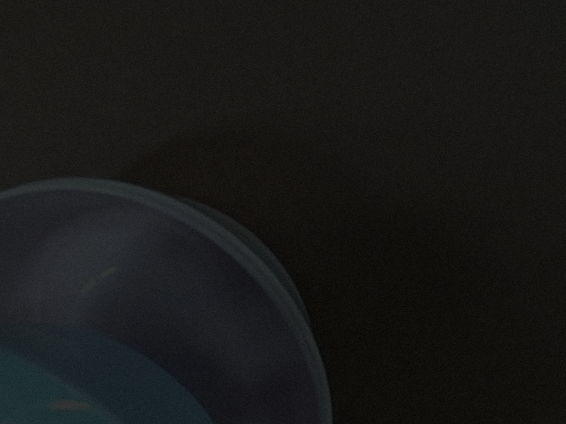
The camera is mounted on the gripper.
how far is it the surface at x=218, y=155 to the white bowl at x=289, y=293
4 cm
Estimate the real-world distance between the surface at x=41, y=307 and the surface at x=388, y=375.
10 cm
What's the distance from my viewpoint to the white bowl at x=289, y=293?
20 cm
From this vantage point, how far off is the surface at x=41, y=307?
20 cm
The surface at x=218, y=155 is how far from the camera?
20 cm
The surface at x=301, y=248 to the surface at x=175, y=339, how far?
4 cm
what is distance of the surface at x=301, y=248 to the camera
20 cm
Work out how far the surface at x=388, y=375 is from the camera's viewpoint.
20 cm
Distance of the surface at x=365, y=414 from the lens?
20 cm
